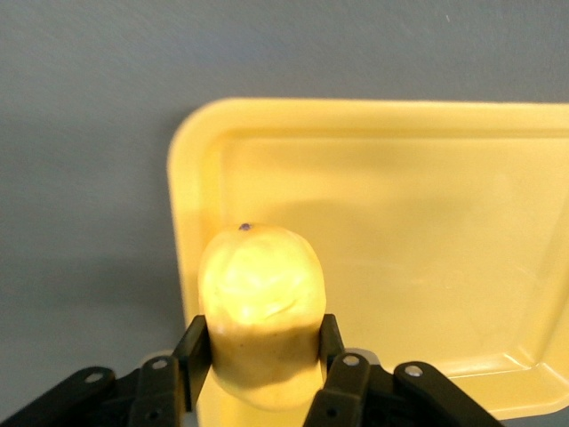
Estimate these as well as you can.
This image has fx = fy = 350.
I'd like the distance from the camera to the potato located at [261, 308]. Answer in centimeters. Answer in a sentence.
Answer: The range from the camera to the potato located at [261, 308] is 14 centimeters.
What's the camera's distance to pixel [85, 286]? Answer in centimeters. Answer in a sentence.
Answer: Pixel [85, 286] sits 22 centimeters from the camera.
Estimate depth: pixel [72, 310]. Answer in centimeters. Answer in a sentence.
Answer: Along the camera's viewing axis, pixel [72, 310] is 23 centimeters out.
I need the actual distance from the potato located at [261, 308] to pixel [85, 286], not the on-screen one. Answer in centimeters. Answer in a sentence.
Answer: The segment joining the potato located at [261, 308] and pixel [85, 286] has a length of 15 centimeters.
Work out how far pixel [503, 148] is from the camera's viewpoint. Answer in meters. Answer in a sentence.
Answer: The estimated depth of pixel [503, 148] from the camera is 0.22 meters.
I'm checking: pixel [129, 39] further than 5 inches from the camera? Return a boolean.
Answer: True
